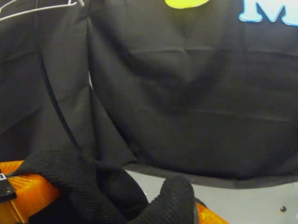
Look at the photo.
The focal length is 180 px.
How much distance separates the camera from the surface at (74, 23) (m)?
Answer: around 0.791 meters
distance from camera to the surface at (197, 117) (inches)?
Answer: around 30.1 inches
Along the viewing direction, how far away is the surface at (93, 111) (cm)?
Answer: around 96.0 centimeters
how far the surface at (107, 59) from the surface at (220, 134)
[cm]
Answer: around 71.0 centimeters
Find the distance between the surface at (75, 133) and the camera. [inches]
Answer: around 34.5 inches
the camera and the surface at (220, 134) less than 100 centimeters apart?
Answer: yes
